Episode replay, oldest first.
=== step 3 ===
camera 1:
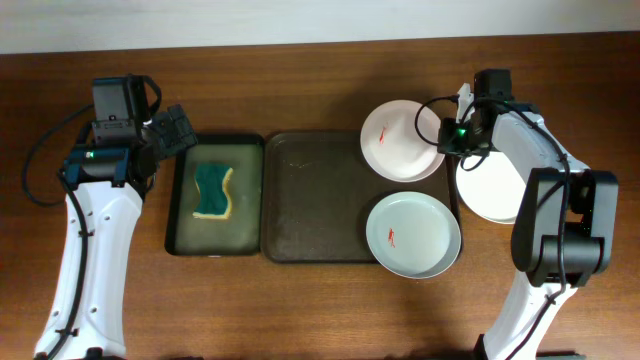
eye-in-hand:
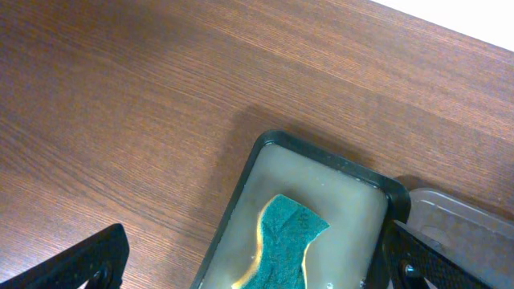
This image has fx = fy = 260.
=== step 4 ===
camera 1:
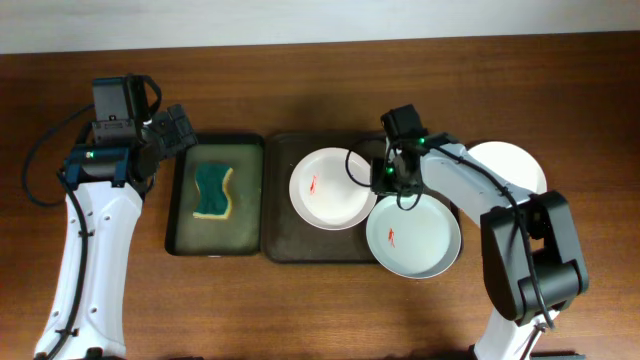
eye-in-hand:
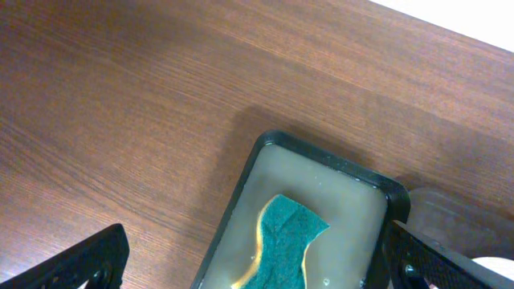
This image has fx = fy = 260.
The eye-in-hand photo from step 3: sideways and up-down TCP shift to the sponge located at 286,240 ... Right by 1.2 in; down by 5.6 in
